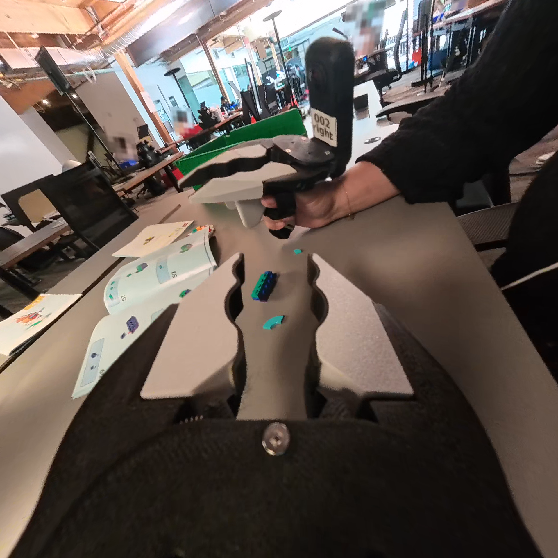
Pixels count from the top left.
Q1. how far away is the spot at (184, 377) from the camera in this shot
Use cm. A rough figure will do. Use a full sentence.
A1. In this image, the depth of the spot at (184, 377) is roughly 7 centimetres.

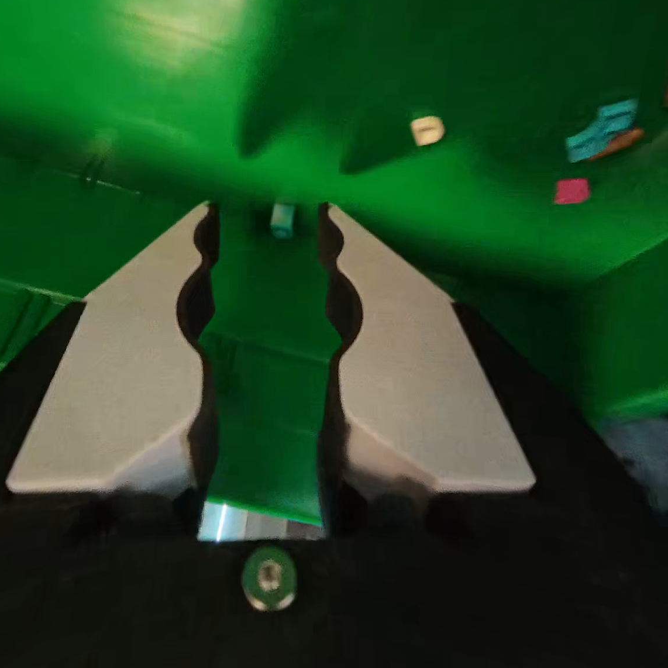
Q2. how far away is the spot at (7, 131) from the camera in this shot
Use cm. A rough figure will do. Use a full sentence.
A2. In this image, the depth of the spot at (7, 131) is roughly 14 centimetres.

